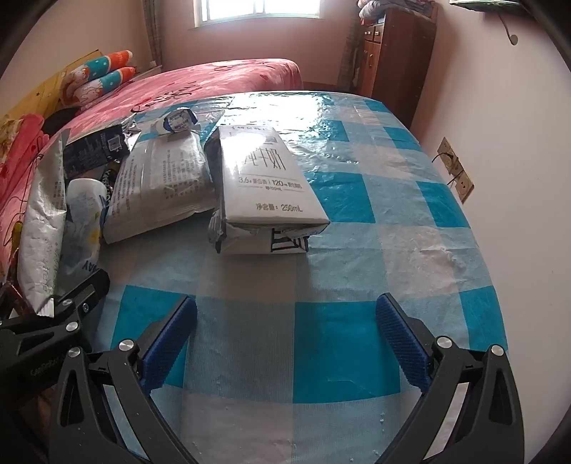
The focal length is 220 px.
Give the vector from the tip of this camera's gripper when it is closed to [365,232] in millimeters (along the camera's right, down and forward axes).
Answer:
(53, -39, 16)

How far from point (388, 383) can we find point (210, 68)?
1.52 m

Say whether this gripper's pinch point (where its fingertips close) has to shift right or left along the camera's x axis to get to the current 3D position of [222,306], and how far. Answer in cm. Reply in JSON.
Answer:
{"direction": "left", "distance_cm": 3.8}

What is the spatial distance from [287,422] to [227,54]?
9.122 ft

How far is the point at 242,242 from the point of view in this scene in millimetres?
115

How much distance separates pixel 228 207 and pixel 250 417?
104mm

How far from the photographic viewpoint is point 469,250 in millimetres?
134

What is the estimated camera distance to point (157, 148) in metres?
0.17

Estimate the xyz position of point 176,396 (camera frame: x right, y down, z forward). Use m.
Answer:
(-0.059, 0.085, 0.082)

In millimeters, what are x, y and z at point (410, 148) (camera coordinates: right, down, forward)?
(146, -105, 217)

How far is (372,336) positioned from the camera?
0.342 feet

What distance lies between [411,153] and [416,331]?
0.689 ft

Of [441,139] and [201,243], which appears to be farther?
[441,139]

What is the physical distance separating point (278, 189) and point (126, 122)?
0.17 metres

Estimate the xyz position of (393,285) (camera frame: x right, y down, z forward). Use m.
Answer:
(0.064, 0.030, 0.122)

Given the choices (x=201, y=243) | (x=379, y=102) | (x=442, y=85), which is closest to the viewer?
(x=201, y=243)

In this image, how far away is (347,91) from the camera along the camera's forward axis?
1894 mm

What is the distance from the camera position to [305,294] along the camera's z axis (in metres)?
0.12

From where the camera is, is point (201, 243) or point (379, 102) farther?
point (379, 102)

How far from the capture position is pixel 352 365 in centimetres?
9.6

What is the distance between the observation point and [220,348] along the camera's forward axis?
101 millimetres

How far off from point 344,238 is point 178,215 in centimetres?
11.5

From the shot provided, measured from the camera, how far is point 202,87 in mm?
644

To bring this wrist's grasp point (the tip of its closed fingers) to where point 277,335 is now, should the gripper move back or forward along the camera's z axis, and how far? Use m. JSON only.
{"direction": "back", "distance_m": 0.023}

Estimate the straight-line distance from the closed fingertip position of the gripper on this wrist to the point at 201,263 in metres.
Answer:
0.06

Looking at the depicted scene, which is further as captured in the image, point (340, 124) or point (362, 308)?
point (340, 124)

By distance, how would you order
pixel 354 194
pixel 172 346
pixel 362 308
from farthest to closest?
pixel 354 194, pixel 362 308, pixel 172 346
